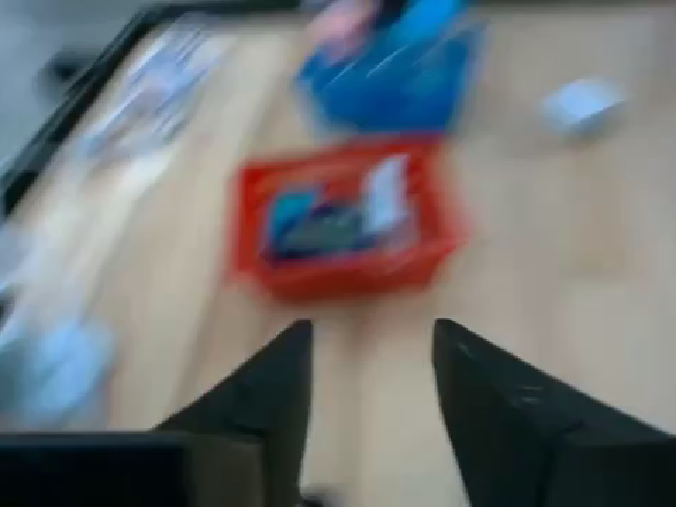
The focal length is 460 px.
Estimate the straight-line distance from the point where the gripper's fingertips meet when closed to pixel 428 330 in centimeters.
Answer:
20.1

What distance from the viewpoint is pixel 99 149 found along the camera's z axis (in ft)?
1.522

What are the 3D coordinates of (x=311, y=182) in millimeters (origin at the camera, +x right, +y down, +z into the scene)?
(-20, -54, 349)

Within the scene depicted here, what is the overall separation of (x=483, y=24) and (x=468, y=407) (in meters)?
0.556

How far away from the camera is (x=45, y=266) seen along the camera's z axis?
1.245 ft

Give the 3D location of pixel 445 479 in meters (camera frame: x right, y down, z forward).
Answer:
(0.059, 0.123, 0.246)

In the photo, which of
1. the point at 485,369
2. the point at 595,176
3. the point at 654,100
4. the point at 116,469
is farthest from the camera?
the point at 654,100

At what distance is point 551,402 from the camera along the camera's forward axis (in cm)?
6.7

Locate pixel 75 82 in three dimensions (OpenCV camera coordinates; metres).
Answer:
(-0.315, -0.205, 0.543)

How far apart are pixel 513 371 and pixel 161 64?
0.571m

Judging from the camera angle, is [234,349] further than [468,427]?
Yes

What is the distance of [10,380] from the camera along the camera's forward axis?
30.9 cm

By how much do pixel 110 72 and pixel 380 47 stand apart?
353 millimetres

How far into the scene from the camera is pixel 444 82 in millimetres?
381

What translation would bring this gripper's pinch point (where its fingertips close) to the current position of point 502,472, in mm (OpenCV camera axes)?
(17, 15, -36)

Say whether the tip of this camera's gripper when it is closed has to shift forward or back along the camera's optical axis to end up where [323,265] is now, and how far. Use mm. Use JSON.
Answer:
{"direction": "forward", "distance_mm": 172}

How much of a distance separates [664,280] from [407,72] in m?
0.251

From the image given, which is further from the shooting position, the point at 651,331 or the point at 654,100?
the point at 654,100

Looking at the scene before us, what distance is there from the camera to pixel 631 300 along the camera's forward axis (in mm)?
297

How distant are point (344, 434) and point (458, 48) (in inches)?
12.55

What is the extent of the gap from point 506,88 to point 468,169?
12.7cm

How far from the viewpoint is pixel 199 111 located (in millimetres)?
494

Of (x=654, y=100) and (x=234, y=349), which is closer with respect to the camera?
(x=234, y=349)

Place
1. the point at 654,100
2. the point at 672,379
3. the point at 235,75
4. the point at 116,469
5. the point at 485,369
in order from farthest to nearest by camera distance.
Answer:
the point at 235,75 > the point at 654,100 > the point at 672,379 > the point at 485,369 > the point at 116,469

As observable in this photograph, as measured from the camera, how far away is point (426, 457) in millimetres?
254

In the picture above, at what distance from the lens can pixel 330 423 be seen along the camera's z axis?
0.892 feet

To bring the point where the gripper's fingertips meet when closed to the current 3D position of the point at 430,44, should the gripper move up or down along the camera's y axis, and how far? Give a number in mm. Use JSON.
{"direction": "up", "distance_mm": 191}
